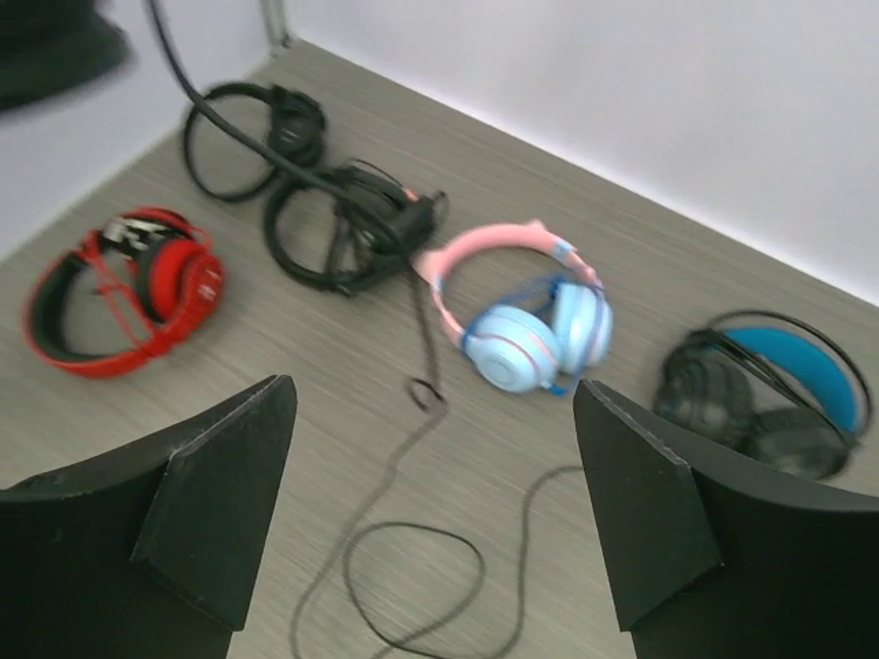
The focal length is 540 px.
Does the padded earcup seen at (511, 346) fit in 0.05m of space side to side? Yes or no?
no
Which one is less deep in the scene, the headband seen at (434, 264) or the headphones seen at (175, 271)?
the headphones
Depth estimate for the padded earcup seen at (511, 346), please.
0.496m
